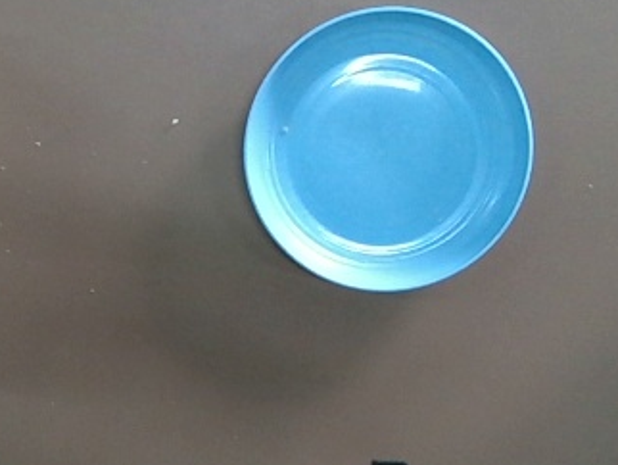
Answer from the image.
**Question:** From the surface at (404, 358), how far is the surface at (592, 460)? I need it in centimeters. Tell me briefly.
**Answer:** The estimated distance from the surface at (592, 460) to the surface at (404, 358) is 16.7 cm.

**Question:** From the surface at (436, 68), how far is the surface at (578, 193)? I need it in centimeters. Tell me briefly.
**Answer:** The estimated distance from the surface at (578, 193) to the surface at (436, 68) is 14.0 cm.

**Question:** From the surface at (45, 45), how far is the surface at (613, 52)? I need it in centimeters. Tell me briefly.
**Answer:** The estimated distance from the surface at (613, 52) to the surface at (45, 45) is 40.4 cm.

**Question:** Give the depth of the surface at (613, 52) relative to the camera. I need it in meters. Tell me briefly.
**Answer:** The camera sees the surface at (613, 52) at a depth of 0.550 m.

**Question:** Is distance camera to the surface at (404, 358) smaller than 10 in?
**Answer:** No.

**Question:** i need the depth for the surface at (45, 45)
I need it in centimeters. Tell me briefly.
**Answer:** The distance from the camera to the surface at (45, 45) is 51.3 cm.

